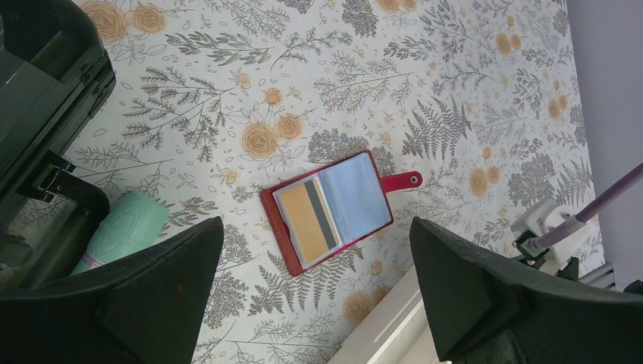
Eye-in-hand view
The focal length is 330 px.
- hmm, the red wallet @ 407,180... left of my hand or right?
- Right!
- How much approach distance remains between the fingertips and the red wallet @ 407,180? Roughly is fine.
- That'd be 20 centimetres.
